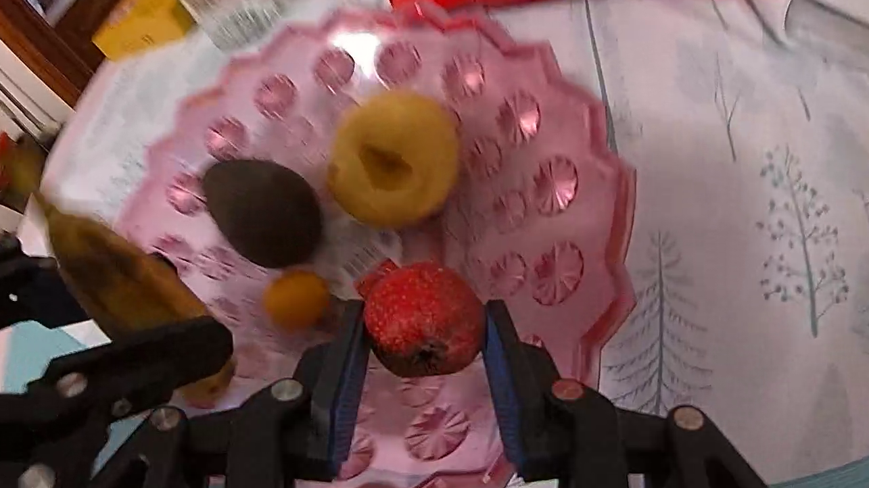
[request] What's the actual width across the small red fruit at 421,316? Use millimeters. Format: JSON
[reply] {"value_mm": 30}
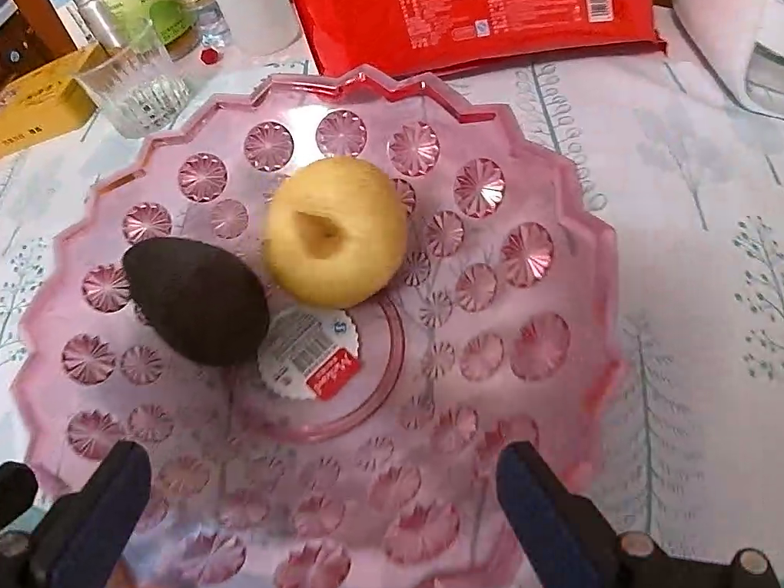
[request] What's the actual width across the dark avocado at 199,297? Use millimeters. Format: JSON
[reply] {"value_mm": 53}
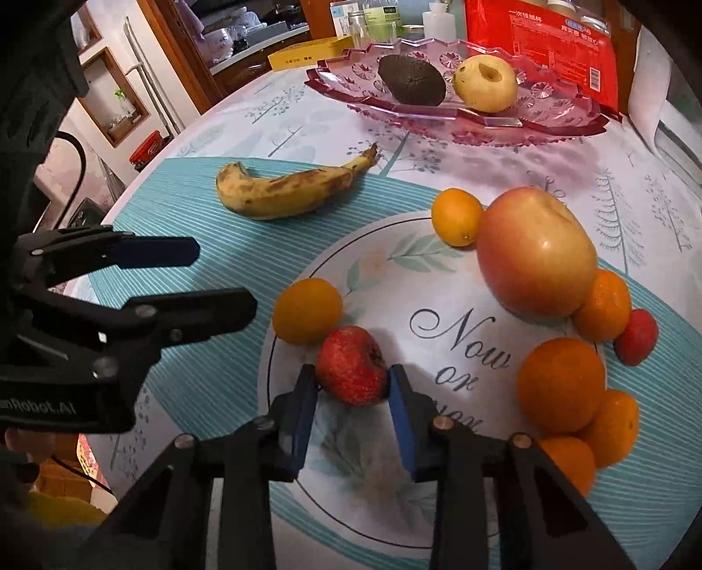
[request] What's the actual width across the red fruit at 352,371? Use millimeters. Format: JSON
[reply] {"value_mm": 29}
